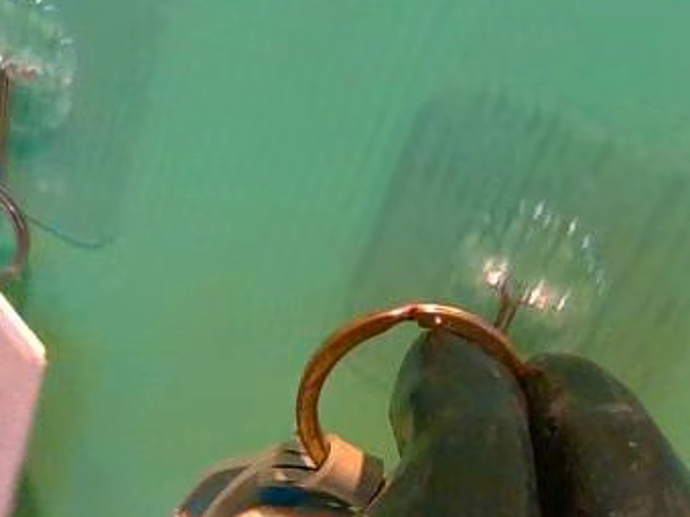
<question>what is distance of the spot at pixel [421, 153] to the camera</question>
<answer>Around 15.5 cm.</answer>
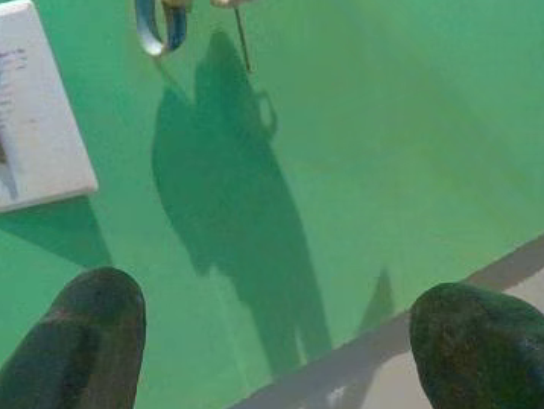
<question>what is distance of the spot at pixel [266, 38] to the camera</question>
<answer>Around 29.9 cm.</answer>
